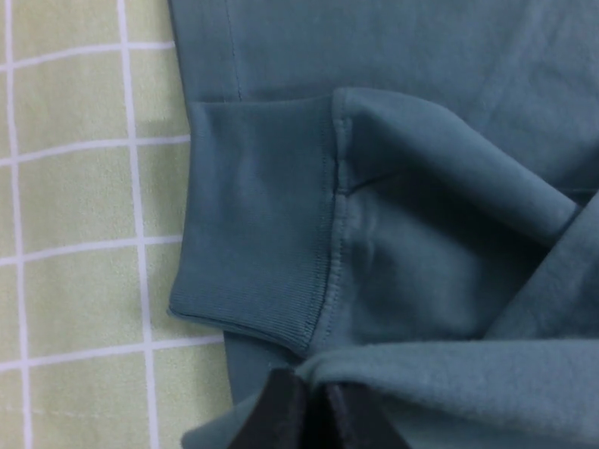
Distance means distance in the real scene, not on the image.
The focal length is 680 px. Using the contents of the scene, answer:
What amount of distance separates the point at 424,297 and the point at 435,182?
0.044 metres

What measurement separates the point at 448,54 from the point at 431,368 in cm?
17.7

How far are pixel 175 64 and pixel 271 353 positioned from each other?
0.397 feet

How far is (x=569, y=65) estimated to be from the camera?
26.3 centimetres

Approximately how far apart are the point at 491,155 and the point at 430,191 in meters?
0.025

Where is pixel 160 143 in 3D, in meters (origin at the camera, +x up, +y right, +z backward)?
(0.032, -0.054, -0.268)

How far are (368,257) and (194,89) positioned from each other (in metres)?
0.095

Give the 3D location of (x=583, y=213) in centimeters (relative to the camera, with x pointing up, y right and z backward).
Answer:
(0.4, 10.0, -24.3)

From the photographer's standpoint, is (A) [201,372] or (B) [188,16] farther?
(B) [188,16]

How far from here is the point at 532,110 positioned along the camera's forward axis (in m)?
0.260

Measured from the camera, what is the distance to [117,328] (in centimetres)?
25.2

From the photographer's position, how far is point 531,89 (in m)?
0.261

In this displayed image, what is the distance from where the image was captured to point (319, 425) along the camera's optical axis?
0.107 m

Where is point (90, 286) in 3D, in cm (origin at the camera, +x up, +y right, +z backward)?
(-2.3, -7.9, -25.7)

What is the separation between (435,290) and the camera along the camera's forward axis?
0.247m

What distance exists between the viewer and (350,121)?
25.9 centimetres

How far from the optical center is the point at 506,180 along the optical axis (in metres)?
0.246

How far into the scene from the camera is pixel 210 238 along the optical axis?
25.7cm

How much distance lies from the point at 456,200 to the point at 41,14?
183 mm
